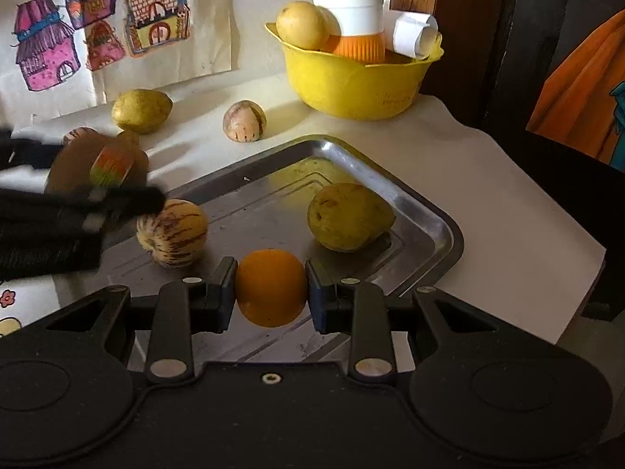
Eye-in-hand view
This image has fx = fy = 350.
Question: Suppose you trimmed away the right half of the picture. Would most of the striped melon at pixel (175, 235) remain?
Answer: Yes

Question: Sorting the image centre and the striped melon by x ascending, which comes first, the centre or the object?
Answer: The object

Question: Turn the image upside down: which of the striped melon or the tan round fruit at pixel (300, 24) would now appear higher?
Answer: The striped melon

